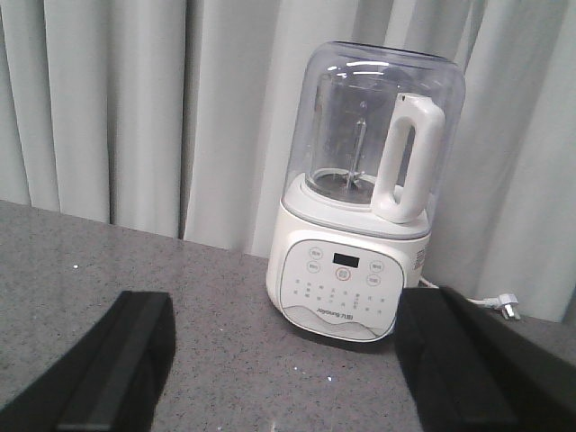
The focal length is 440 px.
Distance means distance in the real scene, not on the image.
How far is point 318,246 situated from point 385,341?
17.9cm

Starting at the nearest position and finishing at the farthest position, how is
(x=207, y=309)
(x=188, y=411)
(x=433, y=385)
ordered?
1. (x=433, y=385)
2. (x=188, y=411)
3. (x=207, y=309)

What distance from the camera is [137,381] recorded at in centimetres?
8.1

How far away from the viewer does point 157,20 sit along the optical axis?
2.142ft

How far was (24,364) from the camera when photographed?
1.609 ft

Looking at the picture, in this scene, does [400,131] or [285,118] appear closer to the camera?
[400,131]

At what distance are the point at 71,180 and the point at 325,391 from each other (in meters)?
0.56

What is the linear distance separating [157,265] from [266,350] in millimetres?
246

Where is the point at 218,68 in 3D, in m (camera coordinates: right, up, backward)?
(-0.103, 0.198, -0.664)

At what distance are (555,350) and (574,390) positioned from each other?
2.218ft

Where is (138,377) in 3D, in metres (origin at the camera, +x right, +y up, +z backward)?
(-0.027, -0.032, -0.081)

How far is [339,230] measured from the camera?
1.716 ft

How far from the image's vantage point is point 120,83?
735 millimetres

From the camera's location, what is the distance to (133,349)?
3.37 inches

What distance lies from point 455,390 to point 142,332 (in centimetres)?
5.9

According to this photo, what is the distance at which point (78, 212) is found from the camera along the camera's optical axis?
810 millimetres

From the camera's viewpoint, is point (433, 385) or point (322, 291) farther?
point (322, 291)

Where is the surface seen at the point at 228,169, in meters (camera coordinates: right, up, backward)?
(-0.097, 0.053, -0.725)

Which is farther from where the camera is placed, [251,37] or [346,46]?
[251,37]

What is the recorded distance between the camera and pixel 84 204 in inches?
31.54

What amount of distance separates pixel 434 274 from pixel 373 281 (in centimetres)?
23.3

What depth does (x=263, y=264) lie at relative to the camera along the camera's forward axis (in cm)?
74.4

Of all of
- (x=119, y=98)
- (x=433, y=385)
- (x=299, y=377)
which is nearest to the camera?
(x=433, y=385)
